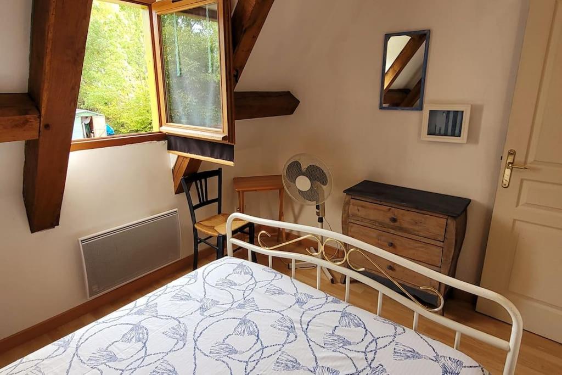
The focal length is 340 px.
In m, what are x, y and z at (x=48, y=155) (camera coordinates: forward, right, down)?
(1.90, -1.28, -0.18)

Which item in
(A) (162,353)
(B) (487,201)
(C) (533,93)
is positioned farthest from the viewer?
(B) (487,201)

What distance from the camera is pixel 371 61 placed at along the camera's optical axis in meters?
2.77

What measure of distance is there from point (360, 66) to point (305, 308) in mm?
2103

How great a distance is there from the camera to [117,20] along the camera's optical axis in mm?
2451

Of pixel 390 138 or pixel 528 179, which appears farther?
pixel 390 138

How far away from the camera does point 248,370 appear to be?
3.82ft

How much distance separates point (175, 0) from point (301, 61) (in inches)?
45.8

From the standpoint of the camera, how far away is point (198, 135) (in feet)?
7.86

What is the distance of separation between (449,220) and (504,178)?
17.5 inches

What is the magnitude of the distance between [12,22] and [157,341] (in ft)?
5.15

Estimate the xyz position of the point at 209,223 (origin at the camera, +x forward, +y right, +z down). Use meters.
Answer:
(2.83, -0.59, 0.30)

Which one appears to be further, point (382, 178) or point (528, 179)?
point (382, 178)

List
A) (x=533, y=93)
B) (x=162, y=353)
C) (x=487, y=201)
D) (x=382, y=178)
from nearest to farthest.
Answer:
(x=162, y=353) < (x=533, y=93) < (x=487, y=201) < (x=382, y=178)

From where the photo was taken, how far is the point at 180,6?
7.41 feet

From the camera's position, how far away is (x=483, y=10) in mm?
2223

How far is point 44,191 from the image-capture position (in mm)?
2025

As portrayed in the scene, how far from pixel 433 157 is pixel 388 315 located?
1216 mm

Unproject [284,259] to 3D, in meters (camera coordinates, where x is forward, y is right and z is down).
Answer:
(3.32, 0.03, 0.70)

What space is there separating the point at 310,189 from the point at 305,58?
1.19 metres

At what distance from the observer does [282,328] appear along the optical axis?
135cm

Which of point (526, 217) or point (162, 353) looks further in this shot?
point (526, 217)

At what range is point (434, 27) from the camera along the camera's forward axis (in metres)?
2.41
